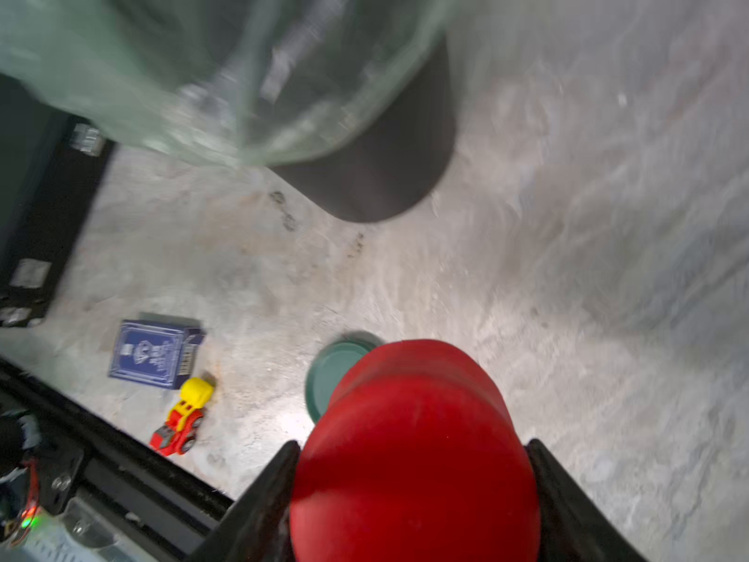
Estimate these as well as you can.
would 3 in of forward travel leave the gripper short of the blue card box located at 156,354
(Y/N)
Y
does the tool need to go right to center on the blue card box located at 156,354
(Y/N)
N
